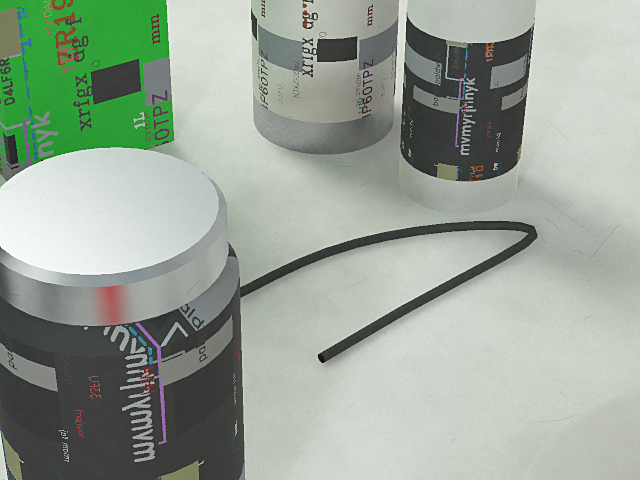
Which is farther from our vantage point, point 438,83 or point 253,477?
point 438,83

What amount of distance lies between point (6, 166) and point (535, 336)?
217 millimetres

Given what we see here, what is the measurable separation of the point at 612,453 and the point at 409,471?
0.061 metres

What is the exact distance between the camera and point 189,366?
0.341 metres

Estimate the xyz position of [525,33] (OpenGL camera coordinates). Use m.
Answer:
(0.074, 0.074, -0.517)

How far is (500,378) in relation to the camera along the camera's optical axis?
1.547ft

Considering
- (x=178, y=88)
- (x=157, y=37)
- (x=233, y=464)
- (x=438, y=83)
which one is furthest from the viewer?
(x=178, y=88)

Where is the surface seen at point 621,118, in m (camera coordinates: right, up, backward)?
(0.129, 0.052, -0.613)

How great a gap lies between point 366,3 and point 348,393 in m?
0.166

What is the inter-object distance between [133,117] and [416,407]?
188 millimetres

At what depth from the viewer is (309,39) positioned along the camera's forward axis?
0.557 metres

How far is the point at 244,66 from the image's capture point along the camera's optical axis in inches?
25.51

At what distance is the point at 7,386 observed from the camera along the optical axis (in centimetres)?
34.7

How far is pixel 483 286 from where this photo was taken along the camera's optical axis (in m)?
0.513

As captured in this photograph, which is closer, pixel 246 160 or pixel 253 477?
pixel 253 477

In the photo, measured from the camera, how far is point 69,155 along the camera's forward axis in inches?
14.28

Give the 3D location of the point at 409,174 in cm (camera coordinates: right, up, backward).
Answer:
(3.5, 2.5, -55.5)

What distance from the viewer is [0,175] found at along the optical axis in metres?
0.571

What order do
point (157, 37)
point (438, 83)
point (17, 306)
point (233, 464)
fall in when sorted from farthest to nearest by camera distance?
1. point (157, 37)
2. point (438, 83)
3. point (233, 464)
4. point (17, 306)

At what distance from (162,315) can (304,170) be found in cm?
24.8

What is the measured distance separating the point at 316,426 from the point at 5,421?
122mm

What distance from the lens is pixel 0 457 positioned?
439 millimetres
